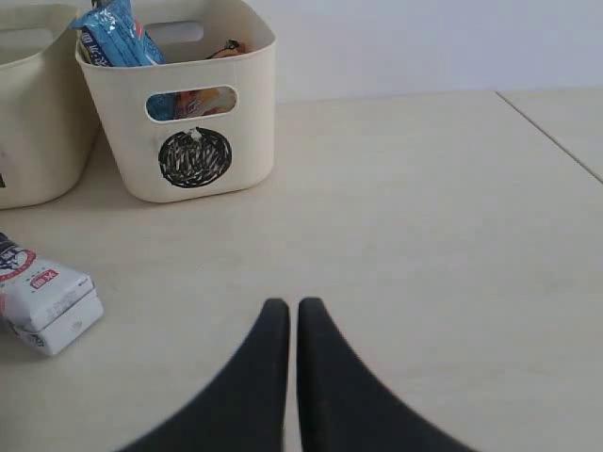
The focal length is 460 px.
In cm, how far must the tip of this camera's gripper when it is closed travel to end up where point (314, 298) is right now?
23.2

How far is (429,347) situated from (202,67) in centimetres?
27.9

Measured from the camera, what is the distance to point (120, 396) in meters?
0.299

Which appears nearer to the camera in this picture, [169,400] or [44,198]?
[169,400]

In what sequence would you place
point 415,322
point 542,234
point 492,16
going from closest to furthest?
point 415,322 → point 542,234 → point 492,16

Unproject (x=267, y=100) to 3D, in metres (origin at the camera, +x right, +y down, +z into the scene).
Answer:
(-0.031, -0.100, 0.439)

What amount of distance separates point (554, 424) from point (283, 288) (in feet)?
0.655

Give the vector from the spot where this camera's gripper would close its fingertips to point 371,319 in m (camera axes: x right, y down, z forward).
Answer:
(0.054, 0.052, 0.224)

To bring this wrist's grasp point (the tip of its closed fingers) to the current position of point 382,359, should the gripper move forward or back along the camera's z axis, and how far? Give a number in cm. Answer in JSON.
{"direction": "forward", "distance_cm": 19.7}

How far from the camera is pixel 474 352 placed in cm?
32.0

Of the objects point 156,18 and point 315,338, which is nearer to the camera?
point 315,338

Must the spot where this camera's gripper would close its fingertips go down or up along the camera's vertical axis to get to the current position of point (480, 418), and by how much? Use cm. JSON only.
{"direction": "down", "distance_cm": 9.6}

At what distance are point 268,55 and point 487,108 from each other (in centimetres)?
36.3

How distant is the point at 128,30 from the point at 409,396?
38.7cm

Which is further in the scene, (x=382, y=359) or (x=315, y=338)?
(x=382, y=359)

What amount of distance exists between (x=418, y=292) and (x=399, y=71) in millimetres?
389

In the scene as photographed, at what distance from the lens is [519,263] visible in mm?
390

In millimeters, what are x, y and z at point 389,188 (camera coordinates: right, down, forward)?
(93, -18, 484)

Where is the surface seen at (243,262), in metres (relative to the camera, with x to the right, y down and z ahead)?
(-0.048, 0.048, 0.398)

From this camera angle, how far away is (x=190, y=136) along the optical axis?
0.423 metres

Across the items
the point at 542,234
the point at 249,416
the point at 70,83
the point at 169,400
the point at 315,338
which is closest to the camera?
the point at 249,416

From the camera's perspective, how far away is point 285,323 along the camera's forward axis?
0.103m

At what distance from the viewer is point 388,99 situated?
2.193ft

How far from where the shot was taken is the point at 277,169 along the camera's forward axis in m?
0.518

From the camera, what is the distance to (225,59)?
1.269ft

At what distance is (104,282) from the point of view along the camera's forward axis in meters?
0.381

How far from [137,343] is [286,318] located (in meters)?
0.266
